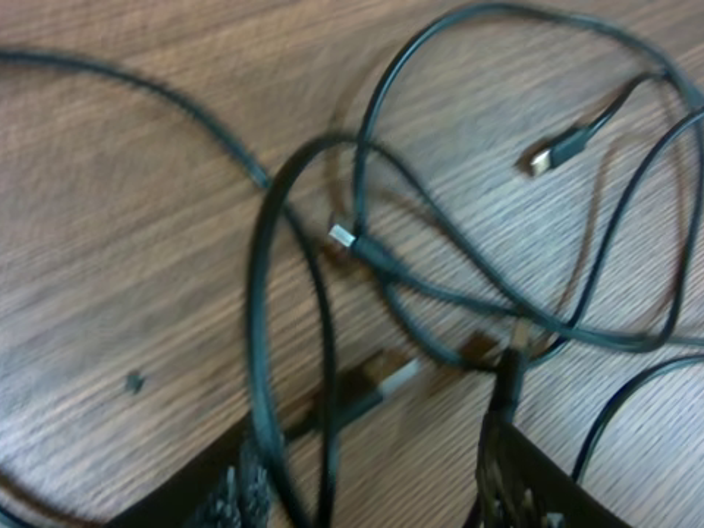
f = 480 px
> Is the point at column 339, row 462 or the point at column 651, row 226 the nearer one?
the point at column 339, row 462
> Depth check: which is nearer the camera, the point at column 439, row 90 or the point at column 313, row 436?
the point at column 313, row 436
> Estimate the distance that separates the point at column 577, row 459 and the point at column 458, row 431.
49 millimeters
